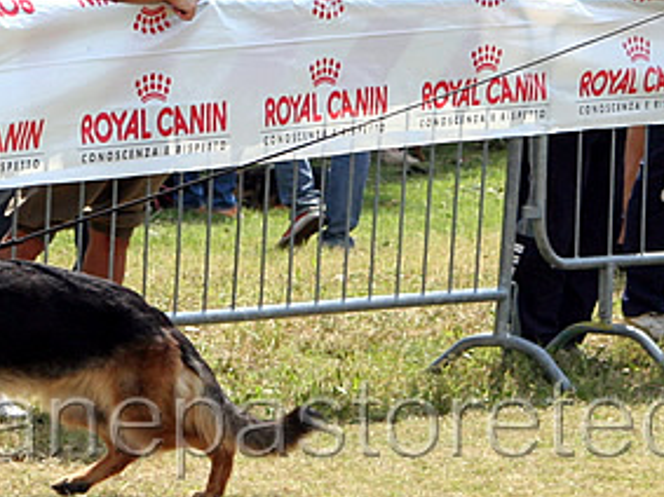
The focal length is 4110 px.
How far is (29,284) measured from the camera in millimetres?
12471

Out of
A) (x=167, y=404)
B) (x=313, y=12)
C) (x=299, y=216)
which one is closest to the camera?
(x=167, y=404)

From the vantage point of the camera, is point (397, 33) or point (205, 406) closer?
point (205, 406)

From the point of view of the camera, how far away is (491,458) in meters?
13.7

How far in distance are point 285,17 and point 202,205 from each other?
796 cm

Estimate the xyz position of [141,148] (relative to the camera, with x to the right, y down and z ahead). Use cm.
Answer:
(-67, -35, 1455)

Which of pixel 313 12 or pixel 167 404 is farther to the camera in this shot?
pixel 313 12

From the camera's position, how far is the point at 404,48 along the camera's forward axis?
15.6 meters

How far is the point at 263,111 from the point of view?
592 inches

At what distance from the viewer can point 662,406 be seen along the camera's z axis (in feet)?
50.7

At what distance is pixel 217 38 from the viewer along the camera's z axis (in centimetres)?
1476

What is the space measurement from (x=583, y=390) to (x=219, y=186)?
7.23m

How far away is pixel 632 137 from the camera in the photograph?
17.7 meters

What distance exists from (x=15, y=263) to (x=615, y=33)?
4271mm

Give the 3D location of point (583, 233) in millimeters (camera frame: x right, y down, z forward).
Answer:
(1069, -65, 17480)

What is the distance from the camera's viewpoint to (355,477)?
43.3 ft

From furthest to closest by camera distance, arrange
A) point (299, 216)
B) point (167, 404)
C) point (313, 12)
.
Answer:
point (299, 216) → point (313, 12) → point (167, 404)

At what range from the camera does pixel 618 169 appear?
17.8m

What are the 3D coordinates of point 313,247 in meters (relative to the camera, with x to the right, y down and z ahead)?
(-0.10, -0.01, 21.39)

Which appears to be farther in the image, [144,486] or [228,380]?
[228,380]

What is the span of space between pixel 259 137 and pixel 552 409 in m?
1.51

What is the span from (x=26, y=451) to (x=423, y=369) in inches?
113

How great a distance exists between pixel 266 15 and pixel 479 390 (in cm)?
185
